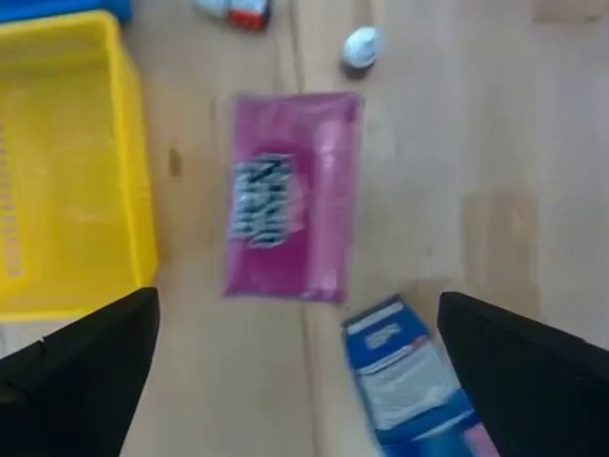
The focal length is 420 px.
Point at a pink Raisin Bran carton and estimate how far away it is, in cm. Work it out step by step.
Position in the image: (294, 129)
Opposite edges: (284, 297), (299, 94)
Size in pixels = sqrt((299 - 284)**2 + (297 - 94)**2) = 204 px
Real size ~ 6.6 cm
Distance = focal length * real size / size in pixels = 420 * 6.6 / 204 = 13.6 cm
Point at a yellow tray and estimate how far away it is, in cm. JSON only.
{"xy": [24, 85], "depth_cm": 25.9}
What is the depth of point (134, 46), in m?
0.255
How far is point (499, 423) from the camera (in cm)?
8.5
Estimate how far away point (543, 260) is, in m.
0.245
